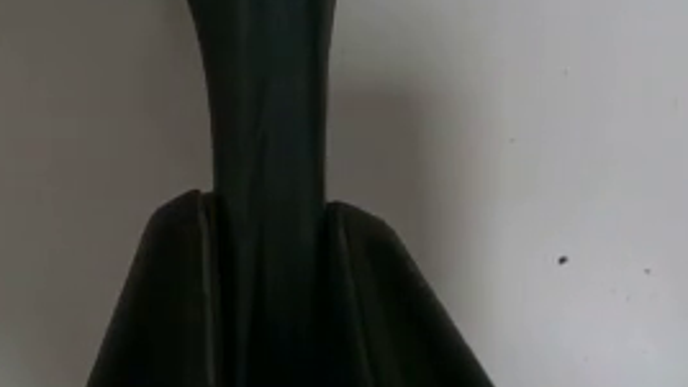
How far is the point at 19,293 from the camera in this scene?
6.15 inches

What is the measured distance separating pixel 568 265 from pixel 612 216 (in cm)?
1.3

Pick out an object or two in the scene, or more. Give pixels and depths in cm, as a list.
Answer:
- black spoon (263, 21): 12.8 cm

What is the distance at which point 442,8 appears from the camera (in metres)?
0.173

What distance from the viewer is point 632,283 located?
179 millimetres

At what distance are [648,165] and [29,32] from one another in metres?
0.126

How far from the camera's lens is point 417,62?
0.172 m

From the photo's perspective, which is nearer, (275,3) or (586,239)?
(275,3)

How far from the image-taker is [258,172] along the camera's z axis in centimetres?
12.6

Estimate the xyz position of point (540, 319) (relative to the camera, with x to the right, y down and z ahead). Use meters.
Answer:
(0.038, 0.025, 0.175)

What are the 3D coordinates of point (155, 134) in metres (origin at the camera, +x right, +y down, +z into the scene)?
(-0.037, -0.012, 0.162)

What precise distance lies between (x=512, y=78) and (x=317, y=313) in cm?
7.6

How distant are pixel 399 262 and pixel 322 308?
13 millimetres

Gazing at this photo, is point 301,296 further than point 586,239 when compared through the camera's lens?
No

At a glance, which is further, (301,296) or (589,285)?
(589,285)

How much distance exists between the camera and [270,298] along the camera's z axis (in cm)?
12.2

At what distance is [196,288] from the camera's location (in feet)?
0.370

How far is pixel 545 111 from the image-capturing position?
177 mm
